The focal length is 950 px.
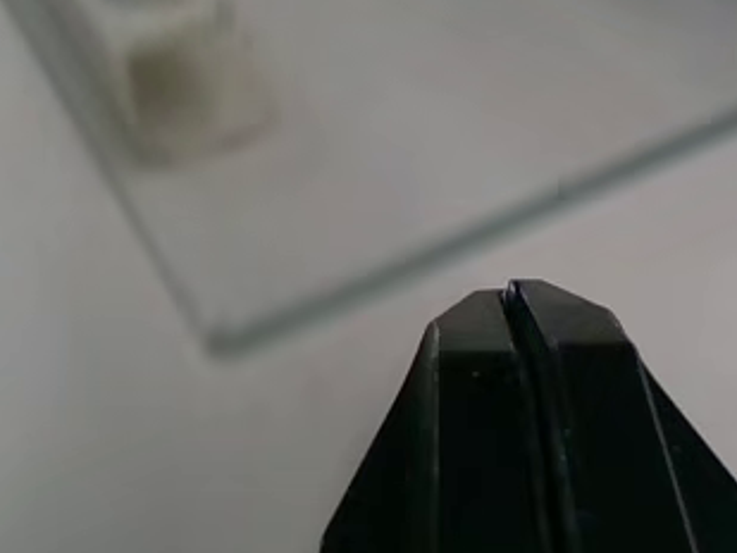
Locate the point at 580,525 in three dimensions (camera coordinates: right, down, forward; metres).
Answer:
(0.014, 0.016, 0.062)

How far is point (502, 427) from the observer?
0.224 feet

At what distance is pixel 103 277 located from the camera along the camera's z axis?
12.7 cm

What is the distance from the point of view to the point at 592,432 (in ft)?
0.220

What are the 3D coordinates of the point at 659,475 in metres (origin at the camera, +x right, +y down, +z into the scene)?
(0.020, 0.014, 0.065)

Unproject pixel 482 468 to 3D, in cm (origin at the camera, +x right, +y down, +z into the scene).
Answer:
(0.8, 1.3, 6.5)

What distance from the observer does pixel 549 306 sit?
0.084 meters

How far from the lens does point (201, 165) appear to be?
0.139 m

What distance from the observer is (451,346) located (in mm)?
76

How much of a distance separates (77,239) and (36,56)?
0.043 meters

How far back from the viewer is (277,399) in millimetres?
112

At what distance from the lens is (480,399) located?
2.78 inches

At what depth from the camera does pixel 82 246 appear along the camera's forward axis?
131 millimetres
